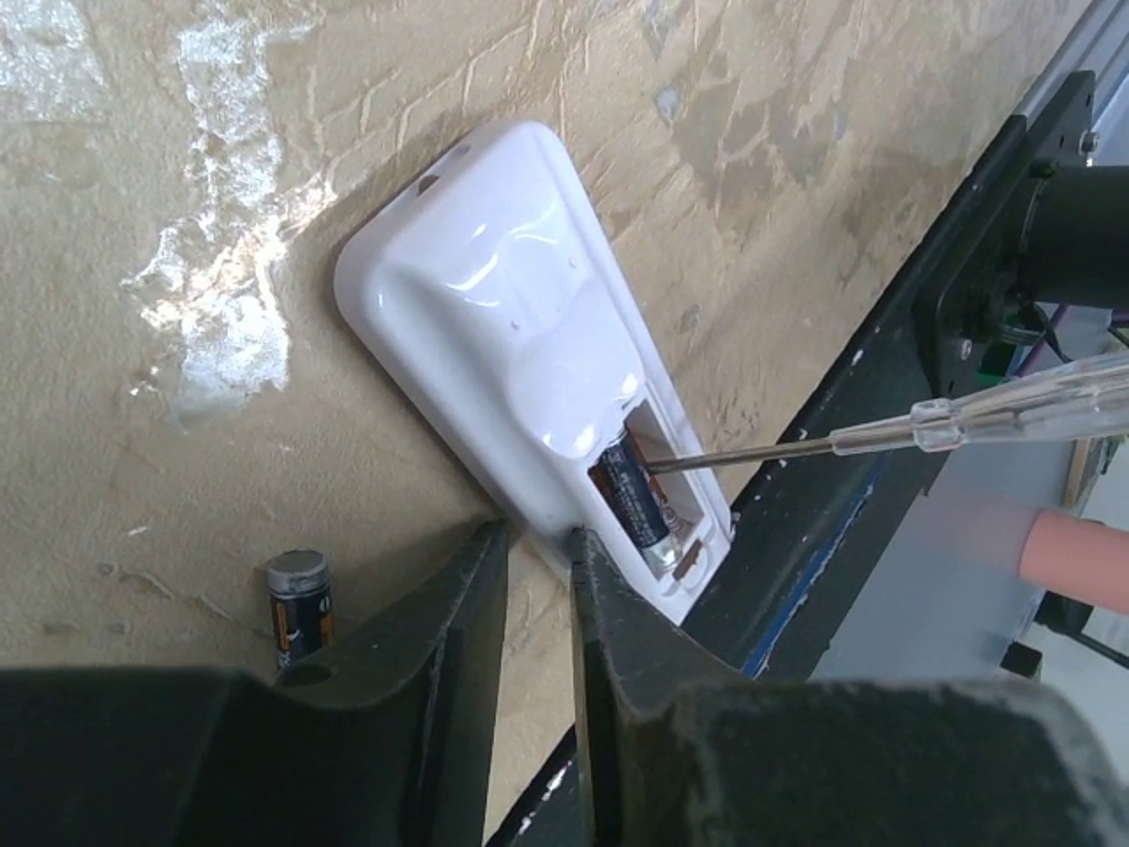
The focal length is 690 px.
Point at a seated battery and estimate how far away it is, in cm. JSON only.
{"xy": [630, 503], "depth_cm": 15.4}
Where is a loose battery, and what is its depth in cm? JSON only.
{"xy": [297, 599], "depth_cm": 11.4}
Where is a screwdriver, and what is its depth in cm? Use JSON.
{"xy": [988, 401], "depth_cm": 11.8}
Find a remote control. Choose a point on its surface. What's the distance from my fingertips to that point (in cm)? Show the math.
Where the fingertips would meet: pixel (537, 542), depth: about 14.8 cm
Remote control: pixel (514, 336), depth: about 11.6 cm
Ahead = object depth - fingertip depth = 11.6 - 14.8 = -3.2 cm
Right of the fingertips: about -0.2 cm
Down from the fingertips: about -4.0 cm
Straight-line distance = sqrt(ahead^2 + right^2 + down^2) = sqrt((-3.2)^2 + (-0.2)^2 + (-4.0)^2) = 5.1 cm
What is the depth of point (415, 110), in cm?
11.5
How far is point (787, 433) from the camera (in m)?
0.241
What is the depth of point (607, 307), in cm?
13.1
